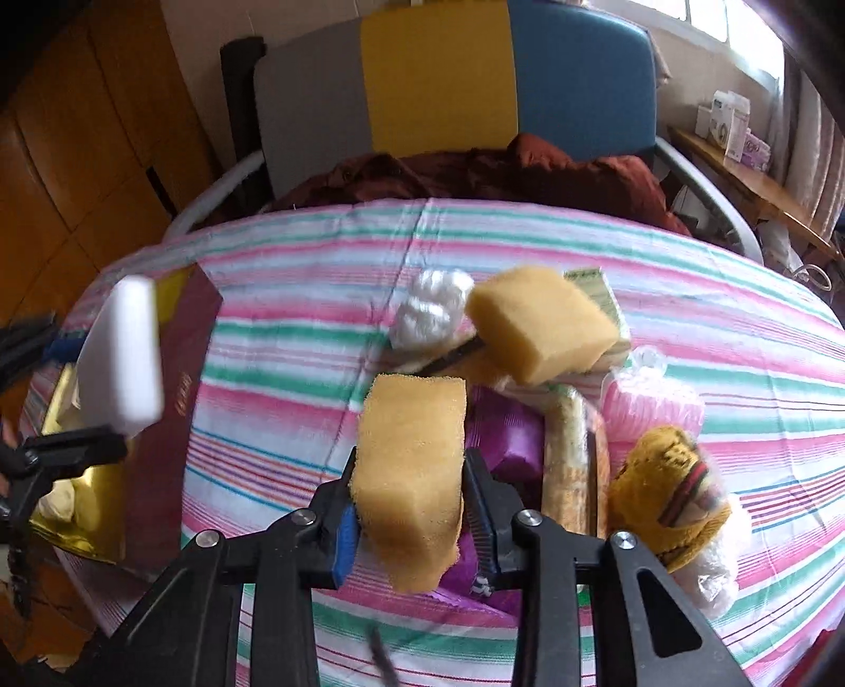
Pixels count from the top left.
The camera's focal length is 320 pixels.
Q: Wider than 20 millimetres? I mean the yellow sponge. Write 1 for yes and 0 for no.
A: 1
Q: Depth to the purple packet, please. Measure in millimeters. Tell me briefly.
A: 149 millimetres, roughly.
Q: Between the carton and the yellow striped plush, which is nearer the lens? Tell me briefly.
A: Should be the yellow striped plush.
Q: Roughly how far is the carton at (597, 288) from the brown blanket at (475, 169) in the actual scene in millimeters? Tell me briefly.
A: That's roughly 498 millimetres.
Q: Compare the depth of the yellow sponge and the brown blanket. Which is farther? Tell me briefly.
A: The more distant is the brown blanket.
